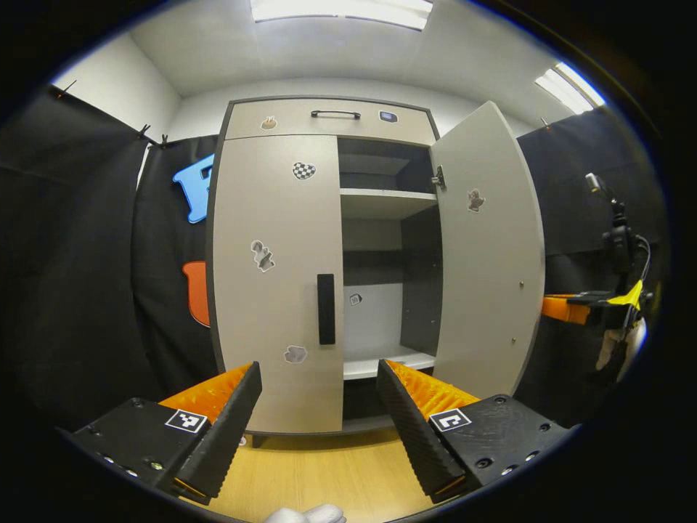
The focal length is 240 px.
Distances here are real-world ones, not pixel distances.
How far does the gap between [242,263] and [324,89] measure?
4.841 ft

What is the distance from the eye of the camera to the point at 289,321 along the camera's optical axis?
409mm

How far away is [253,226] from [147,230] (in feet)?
2.295

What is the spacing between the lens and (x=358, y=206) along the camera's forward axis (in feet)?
1.819

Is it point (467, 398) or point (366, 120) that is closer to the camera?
point (467, 398)

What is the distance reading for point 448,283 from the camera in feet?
1.542

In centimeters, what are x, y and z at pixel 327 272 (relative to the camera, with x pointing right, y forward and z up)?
(-3.9, 42.5, -2.4)

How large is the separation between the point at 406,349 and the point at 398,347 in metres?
0.046

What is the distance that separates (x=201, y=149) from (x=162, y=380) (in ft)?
3.985

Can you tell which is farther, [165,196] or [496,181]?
[165,196]

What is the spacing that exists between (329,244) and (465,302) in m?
0.295

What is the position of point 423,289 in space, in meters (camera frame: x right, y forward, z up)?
(0.216, 0.632, -0.090)

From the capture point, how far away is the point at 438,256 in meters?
0.546

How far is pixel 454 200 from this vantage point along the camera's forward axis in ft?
1.397

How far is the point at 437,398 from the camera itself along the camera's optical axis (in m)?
0.092

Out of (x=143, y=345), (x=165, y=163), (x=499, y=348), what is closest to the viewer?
(x=499, y=348)

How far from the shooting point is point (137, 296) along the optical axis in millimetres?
638

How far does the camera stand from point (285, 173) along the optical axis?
0.411 m

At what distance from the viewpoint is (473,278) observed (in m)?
0.384

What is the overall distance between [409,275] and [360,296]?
0.183 m

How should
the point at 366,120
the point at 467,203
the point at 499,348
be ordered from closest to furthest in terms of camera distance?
the point at 499,348 < the point at 467,203 < the point at 366,120

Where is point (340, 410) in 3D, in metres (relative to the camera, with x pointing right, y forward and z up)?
(-0.008, 0.432, -0.391)

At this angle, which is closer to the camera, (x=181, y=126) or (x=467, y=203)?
(x=467, y=203)
